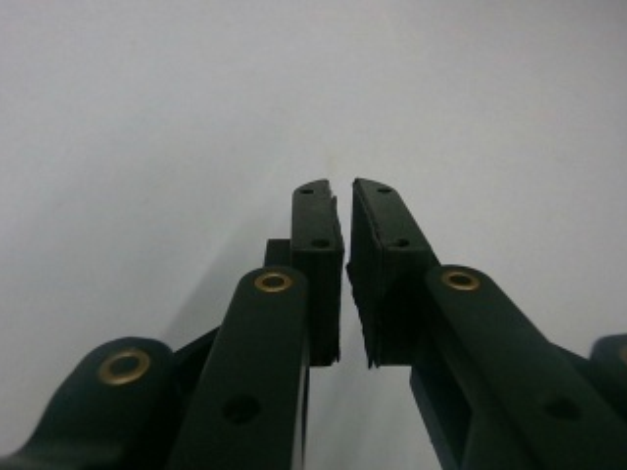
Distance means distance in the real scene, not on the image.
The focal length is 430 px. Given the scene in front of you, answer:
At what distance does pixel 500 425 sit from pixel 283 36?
172 mm

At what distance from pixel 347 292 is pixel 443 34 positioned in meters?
0.144

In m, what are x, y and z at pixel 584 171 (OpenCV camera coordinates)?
(0.115, -0.027, 0.178)

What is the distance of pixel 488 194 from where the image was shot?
16.2 centimetres

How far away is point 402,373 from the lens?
12.4cm

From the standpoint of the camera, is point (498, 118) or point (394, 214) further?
point (498, 118)

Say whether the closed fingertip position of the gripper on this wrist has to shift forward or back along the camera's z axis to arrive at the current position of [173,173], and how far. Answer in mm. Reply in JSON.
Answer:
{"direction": "forward", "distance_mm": 29}

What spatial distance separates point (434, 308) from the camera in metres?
0.068

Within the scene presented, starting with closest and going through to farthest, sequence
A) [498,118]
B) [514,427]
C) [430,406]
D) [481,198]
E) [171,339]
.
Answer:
[514,427] < [430,406] < [171,339] < [481,198] < [498,118]

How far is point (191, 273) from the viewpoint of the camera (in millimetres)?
126

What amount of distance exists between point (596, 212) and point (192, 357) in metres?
0.170

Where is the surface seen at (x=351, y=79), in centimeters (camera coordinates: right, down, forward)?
(1.6, -6.4, 17.5)

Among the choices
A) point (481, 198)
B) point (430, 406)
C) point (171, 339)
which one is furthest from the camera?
point (481, 198)

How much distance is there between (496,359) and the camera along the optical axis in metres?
0.054

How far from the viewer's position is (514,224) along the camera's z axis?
15.8 centimetres

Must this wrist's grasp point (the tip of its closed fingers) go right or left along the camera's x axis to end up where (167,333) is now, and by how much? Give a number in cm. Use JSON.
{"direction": "left", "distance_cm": 5.0}

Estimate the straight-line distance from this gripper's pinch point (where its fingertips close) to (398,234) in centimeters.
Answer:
3.2

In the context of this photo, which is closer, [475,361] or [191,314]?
[475,361]

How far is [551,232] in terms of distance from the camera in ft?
0.525

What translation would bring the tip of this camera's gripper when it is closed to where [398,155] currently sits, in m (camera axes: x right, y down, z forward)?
(0.022, -0.032, 0.050)

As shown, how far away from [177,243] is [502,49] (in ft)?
0.582

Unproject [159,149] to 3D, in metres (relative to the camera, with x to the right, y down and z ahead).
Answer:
(-0.052, -0.029, 0.143)

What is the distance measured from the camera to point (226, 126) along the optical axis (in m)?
0.153

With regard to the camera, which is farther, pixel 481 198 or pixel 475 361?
pixel 481 198

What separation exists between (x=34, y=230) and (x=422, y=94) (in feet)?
0.494

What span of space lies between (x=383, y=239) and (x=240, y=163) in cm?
8.2

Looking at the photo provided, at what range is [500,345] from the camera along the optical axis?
0.187 ft
